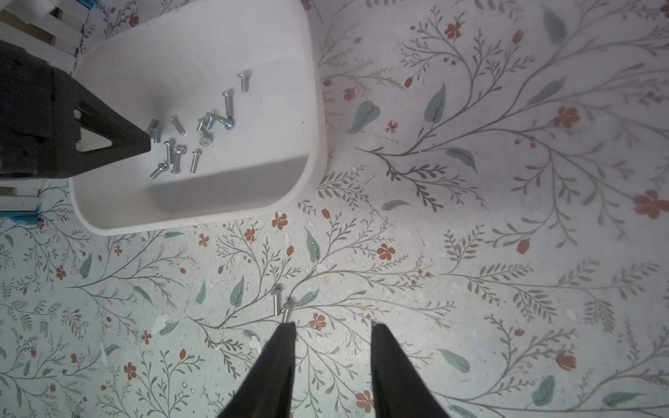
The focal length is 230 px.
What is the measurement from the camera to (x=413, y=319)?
0.647 ft

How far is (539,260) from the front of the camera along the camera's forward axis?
0.574ft

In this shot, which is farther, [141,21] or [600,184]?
[141,21]

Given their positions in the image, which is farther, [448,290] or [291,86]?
[291,86]

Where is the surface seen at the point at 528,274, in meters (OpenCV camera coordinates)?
(0.149, 0.049, 0.177)

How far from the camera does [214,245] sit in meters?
0.253

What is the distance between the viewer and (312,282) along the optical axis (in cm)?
22.2

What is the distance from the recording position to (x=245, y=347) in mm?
239

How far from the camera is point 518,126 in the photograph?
0.594 feet

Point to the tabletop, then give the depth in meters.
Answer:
[470,253], 0.187 meters

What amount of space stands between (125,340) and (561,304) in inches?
17.35

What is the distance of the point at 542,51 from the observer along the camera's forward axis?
178mm

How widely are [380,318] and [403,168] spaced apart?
12.4 centimetres

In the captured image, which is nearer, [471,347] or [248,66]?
[471,347]

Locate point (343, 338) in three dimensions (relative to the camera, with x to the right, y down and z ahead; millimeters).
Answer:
(11, 114, 213)

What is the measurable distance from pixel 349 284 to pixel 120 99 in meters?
0.300

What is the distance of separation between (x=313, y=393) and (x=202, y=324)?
0.135m

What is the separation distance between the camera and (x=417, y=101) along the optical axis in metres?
0.201
